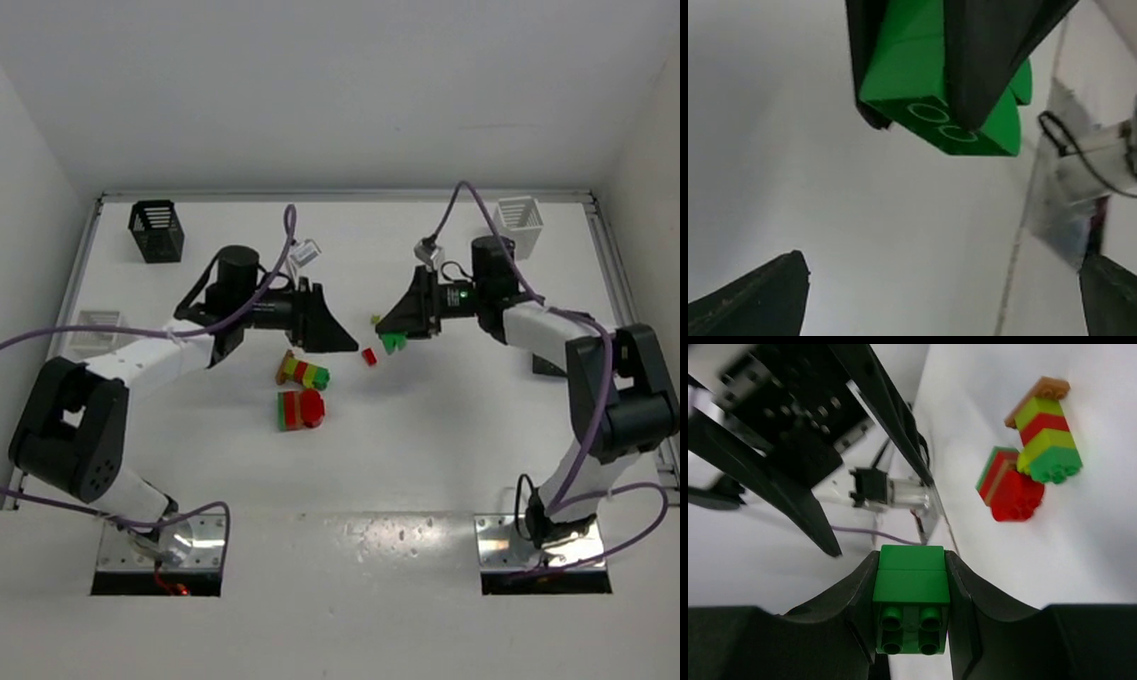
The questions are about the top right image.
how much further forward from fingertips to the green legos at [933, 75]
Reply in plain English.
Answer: For the fingertips to be even with the green legos at [933, 75], the arm must advance 46 mm.
